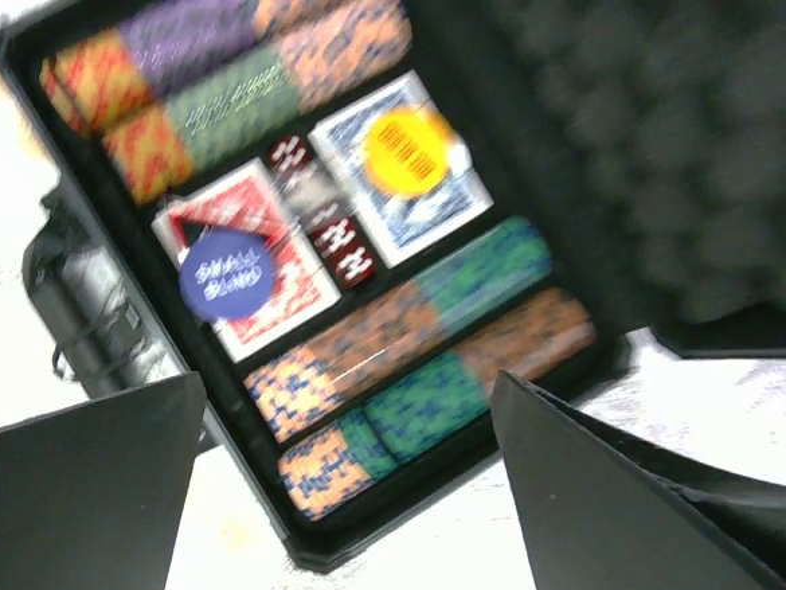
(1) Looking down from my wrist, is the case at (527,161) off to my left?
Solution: no
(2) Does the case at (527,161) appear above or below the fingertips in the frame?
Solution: above
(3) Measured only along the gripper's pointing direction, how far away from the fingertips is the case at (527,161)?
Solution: 16 cm
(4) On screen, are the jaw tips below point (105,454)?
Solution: no
